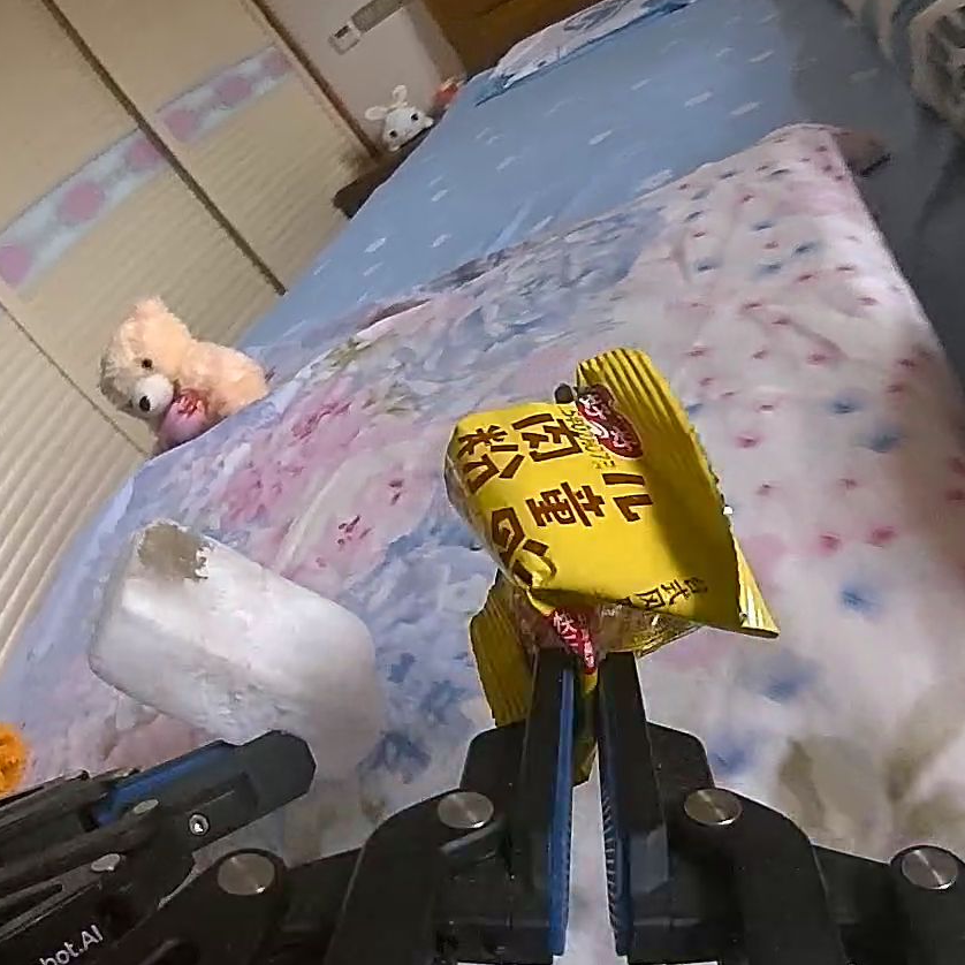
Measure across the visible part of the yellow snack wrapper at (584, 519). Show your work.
Physical span: about 4.6 cm
Opposite edges: (546, 402), (627, 651)
Span in pixels = sqrt((627 - 546)^2 + (651 - 402)^2) = 262 px
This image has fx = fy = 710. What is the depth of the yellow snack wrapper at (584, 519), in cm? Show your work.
Distance = focal length * physical span / span in pixels = 710 * 4.6 / 262 = 12.5 cm
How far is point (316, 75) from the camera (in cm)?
227.9
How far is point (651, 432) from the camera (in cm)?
12.1
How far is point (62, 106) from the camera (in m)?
1.401
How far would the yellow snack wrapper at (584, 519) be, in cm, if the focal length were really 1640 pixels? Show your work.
Distance = focal length * physical span / span in pixels = 1640 * 4.6 / 262 = 28.8 cm
